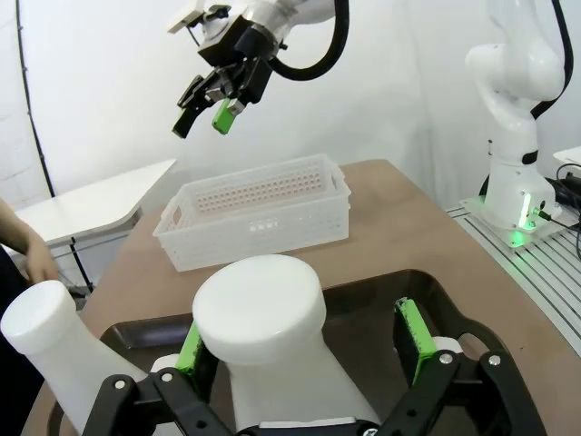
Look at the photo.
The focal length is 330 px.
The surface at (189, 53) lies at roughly 1122 millimeters from the camera.
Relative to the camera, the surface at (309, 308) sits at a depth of 119 millimeters.
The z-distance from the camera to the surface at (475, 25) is 1132 millimeters.
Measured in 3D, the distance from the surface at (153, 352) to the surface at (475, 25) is 1638 millimeters.
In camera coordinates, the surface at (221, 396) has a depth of 274 millimeters.
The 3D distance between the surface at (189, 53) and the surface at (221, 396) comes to 1223 millimeters.
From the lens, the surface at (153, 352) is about 333 millimeters away.
